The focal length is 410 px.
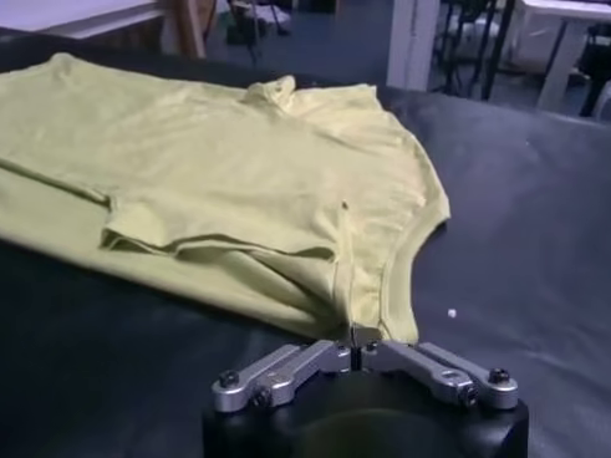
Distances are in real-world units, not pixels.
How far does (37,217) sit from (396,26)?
1015 mm

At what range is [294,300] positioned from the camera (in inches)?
9.99

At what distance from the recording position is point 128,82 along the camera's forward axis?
0.556 meters

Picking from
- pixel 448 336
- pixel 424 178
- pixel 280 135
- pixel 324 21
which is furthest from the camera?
pixel 324 21

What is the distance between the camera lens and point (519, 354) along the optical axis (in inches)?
9.08

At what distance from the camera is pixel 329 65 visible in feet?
10.616

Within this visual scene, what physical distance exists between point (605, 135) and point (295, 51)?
3.350 m

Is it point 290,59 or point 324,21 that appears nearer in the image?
point 290,59

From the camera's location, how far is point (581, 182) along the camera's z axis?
37.9 cm

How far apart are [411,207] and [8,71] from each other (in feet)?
1.964

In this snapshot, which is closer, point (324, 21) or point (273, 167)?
point (273, 167)

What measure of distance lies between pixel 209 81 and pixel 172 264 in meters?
0.372

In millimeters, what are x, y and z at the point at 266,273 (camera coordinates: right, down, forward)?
(-24, 28, 264)

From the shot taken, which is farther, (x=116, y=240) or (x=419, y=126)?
(x=419, y=126)

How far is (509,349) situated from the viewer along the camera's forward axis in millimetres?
233

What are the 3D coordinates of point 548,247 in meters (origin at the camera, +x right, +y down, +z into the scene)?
(0.190, 0.014, 0.307)

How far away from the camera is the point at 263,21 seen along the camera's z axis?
3919mm

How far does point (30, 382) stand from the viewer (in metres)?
0.224

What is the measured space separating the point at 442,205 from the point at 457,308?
0.335 ft

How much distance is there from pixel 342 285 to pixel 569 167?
0.979 feet

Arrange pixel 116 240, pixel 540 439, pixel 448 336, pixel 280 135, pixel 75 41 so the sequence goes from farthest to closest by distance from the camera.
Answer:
pixel 75 41 → pixel 280 135 → pixel 116 240 → pixel 448 336 → pixel 540 439

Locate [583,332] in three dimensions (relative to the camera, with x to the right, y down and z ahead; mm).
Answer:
(174, 65, 243)

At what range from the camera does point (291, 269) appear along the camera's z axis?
0.257m
